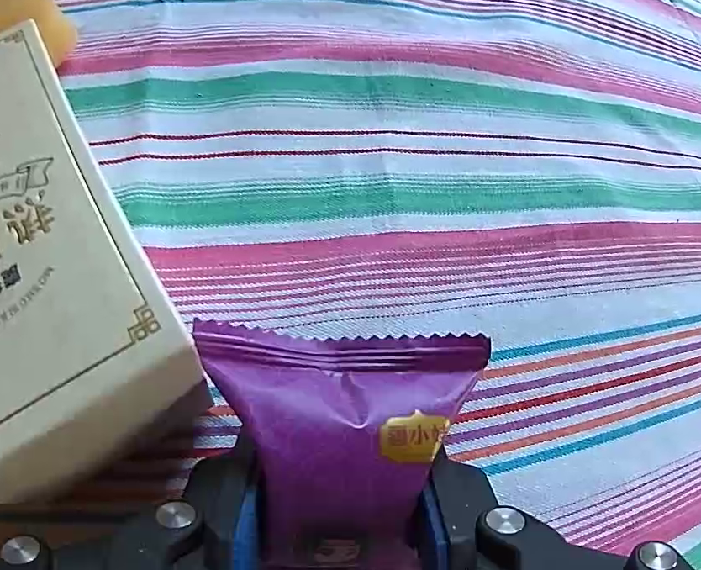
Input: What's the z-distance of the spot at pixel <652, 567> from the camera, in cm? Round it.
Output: Depth: 6 cm.
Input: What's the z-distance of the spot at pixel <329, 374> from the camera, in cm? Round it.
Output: Depth: 9 cm.
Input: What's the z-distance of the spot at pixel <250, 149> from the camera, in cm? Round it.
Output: Depth: 15 cm.
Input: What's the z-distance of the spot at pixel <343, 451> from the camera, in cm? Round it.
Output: Depth: 9 cm.
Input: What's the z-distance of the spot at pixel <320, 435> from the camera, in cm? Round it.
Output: Depth: 9 cm.
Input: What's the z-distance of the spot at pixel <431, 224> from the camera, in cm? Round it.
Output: Depth: 16 cm.
